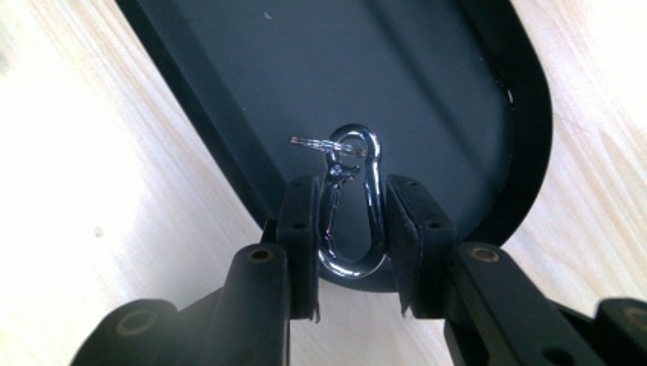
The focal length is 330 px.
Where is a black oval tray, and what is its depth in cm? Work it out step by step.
Location: (418, 69)
Endpoints: (193, 122), (550, 122)
Span in pixels = 550 - 193 = 357 px
Real span ≈ 18.1 cm
Depth = focal length · real span / span in pixels = 330 · 18.1 / 357 = 16.7 cm
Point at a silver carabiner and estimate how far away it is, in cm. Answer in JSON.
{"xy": [341, 173], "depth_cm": 11.5}
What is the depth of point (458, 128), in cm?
18.3
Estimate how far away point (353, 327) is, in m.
0.19
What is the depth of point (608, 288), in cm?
19.3
